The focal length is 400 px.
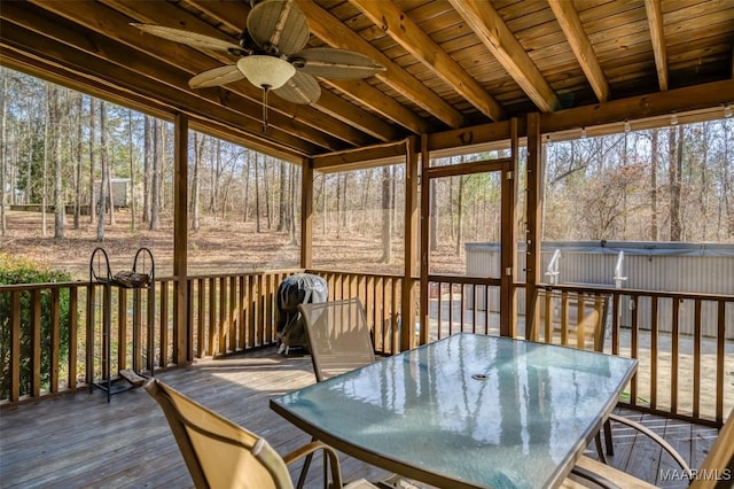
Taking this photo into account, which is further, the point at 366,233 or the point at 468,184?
the point at 366,233

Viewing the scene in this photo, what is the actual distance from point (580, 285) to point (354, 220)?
8.74 feet

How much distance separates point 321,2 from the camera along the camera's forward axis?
7.98ft

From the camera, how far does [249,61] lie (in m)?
1.90

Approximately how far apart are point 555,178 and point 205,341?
3.96m

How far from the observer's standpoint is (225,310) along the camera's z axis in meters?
4.47

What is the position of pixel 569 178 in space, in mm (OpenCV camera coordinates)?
(1900, -619, 3734)

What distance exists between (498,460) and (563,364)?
3.51 feet

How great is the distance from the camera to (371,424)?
4.27 ft

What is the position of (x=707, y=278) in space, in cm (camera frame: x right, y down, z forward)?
(348, 35, 407)

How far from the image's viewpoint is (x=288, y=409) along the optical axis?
4.57 feet

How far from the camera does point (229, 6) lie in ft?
7.93

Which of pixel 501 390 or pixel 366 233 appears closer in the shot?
pixel 501 390

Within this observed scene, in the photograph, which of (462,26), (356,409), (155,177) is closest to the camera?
(356,409)

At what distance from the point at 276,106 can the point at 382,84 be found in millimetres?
1071

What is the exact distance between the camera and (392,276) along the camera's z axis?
15.4ft

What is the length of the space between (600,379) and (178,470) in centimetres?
227

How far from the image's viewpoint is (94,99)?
3.45 metres

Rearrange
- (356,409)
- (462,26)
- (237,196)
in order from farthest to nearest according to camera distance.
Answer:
(237,196) > (462,26) > (356,409)

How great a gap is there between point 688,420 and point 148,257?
486cm

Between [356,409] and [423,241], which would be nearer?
[356,409]

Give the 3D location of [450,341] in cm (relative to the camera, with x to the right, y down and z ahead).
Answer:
(50, 59, 242)

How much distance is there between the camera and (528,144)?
12.3 feet
